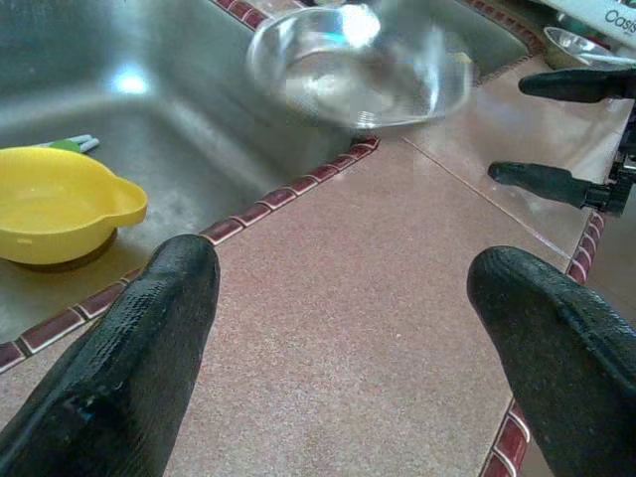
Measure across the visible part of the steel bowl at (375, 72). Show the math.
True size ≈ 19.5 cm
Endpoints: (254, 37), (466, 98)
Apparent size = √((466 − 254)² + (98 − 37)²) = 221 px
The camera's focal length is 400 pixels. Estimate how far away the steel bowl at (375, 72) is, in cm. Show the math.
Distance from the camera = focal length × true size / apparent size = 400 × 19.5 / 221 = 35.3 cm
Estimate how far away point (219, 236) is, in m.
0.188
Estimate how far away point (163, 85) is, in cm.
44.5
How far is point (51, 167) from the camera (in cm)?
32.2
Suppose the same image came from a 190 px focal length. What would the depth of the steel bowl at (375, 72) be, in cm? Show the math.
Distance from the camera = focal length × true size / apparent size = 190 × 19.5 / 221 = 16.8 cm
